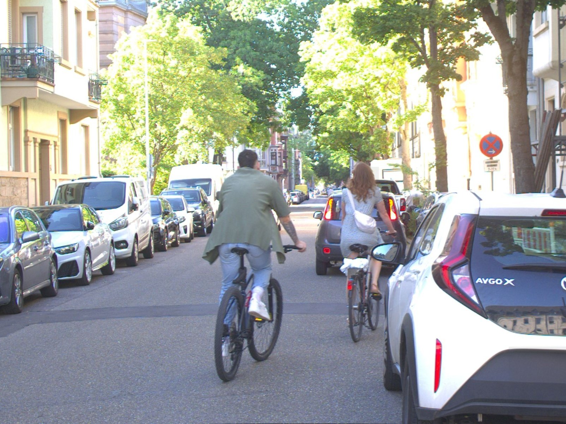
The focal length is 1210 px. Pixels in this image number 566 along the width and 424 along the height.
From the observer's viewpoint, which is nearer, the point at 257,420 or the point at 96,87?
the point at 257,420

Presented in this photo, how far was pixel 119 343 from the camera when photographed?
12.2 m

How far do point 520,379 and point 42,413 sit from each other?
12.4 ft

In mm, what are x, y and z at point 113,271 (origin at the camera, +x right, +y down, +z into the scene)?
(-3380, 1181, 24133)

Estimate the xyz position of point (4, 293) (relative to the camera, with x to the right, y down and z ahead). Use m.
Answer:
(-3.55, 1.03, 15.46)

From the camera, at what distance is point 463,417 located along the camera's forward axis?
6206 millimetres

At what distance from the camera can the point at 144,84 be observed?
63.8m

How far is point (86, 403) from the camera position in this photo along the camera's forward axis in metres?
8.87

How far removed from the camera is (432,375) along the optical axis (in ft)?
20.6

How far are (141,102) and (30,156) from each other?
3058cm

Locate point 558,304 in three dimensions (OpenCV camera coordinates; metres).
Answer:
(1.41, 0.47, 6.21)

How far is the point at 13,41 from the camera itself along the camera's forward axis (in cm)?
3285

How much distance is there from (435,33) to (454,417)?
102 feet

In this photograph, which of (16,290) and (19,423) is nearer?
(19,423)

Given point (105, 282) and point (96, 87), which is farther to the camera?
point (96, 87)

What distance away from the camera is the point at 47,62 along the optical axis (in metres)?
32.8

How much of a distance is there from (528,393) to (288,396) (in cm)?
315

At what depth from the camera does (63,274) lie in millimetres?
18954

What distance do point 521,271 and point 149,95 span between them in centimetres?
5804

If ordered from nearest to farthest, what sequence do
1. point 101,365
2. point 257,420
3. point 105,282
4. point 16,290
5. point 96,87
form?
point 257,420
point 101,365
point 16,290
point 105,282
point 96,87

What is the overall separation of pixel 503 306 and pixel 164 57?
5903 cm

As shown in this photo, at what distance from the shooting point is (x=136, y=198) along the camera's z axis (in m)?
26.5

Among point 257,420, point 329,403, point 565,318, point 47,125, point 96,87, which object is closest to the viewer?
point 565,318
